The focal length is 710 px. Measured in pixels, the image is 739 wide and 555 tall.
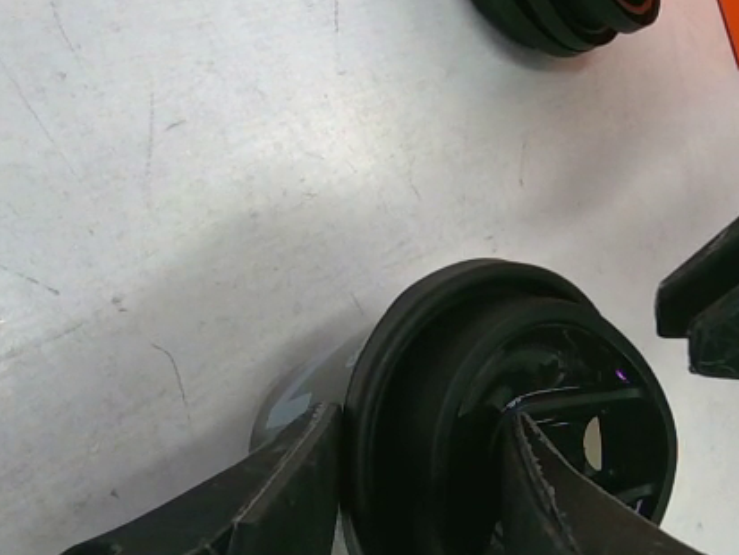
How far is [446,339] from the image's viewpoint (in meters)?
0.15

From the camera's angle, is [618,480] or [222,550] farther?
[618,480]

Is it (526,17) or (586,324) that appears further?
(526,17)

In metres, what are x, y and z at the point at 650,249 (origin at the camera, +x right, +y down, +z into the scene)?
(0.142, -0.014, 0.347)

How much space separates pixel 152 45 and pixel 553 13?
5.96 inches

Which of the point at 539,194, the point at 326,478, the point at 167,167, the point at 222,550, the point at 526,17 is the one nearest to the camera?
the point at 222,550

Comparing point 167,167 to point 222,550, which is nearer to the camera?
point 222,550

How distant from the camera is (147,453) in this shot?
206 mm

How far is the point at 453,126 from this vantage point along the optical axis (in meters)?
0.29

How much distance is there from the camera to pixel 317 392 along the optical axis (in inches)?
8.96

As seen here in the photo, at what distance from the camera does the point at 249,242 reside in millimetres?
234

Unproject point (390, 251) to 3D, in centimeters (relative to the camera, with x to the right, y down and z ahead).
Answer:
(0.8, -0.9, 26.3)

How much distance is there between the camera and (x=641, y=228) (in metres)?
0.34

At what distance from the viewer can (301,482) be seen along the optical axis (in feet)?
0.36

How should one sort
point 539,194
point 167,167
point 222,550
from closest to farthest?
1. point 222,550
2. point 167,167
3. point 539,194

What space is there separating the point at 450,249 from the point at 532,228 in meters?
0.05

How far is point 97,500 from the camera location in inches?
7.74

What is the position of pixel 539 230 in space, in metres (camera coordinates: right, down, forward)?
(0.075, -0.021, 0.306)

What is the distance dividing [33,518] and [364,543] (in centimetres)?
10.2

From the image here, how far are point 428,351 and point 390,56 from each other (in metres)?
0.16

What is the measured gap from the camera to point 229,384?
0.22m

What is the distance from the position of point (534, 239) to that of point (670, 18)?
0.591ft

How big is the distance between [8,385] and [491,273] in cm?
12.9
